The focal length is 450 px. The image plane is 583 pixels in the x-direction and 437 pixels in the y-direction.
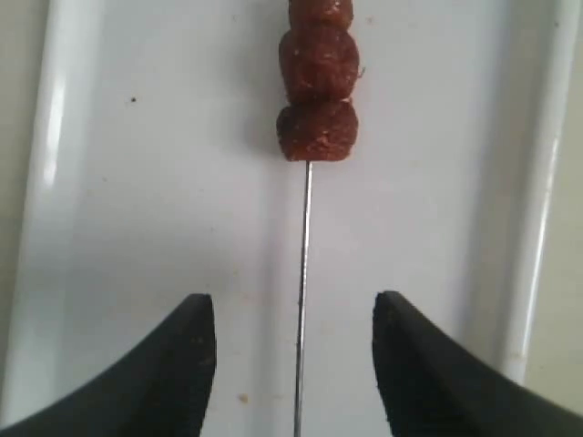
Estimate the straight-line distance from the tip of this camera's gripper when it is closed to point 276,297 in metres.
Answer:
0.046

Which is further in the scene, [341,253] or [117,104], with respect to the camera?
[117,104]

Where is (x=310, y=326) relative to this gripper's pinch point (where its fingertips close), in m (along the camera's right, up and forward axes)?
(0.006, -0.011, 0.042)

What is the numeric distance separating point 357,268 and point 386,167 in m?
0.037

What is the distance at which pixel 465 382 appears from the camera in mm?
76

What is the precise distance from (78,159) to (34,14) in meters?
0.065

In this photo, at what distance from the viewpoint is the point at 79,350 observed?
186mm

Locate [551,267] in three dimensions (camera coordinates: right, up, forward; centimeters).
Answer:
(8.3, -2.1, 14.3)

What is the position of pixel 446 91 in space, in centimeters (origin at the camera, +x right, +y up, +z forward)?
(5.2, 3.7, 15.1)

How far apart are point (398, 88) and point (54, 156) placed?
139 millimetres

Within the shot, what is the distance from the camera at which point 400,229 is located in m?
0.155

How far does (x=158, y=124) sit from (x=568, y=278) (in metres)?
0.153

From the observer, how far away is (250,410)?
0.168 m

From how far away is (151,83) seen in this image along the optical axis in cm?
17.9

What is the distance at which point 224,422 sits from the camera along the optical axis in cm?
17.1

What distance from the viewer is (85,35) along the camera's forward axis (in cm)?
18.6

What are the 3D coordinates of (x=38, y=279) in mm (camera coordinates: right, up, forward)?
(-103, -32, 187)

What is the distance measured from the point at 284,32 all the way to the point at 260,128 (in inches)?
1.42

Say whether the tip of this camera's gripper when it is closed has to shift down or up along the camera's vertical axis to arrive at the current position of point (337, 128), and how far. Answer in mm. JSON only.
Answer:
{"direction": "up", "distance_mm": 57}

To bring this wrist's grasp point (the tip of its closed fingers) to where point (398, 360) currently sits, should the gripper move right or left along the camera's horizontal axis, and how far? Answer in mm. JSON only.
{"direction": "right", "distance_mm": 22}

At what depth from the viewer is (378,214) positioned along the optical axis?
0.513ft

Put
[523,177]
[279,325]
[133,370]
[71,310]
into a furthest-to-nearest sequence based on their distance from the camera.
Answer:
[71,310]
[279,325]
[523,177]
[133,370]

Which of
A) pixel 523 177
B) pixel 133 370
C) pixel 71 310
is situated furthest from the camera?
pixel 71 310

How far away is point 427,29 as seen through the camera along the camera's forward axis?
0.152m

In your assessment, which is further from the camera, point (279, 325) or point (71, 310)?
point (71, 310)

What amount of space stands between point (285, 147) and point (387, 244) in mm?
49

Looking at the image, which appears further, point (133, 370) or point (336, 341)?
point (336, 341)
